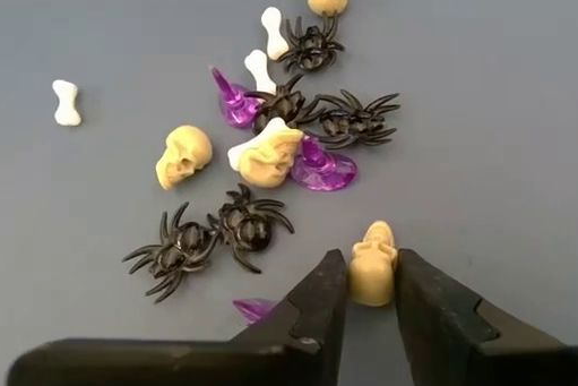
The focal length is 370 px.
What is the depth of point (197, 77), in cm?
15.6
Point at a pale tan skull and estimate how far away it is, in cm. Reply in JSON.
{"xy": [373, 263], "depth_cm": 9.7}
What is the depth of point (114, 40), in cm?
17.8
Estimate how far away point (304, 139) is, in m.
0.119
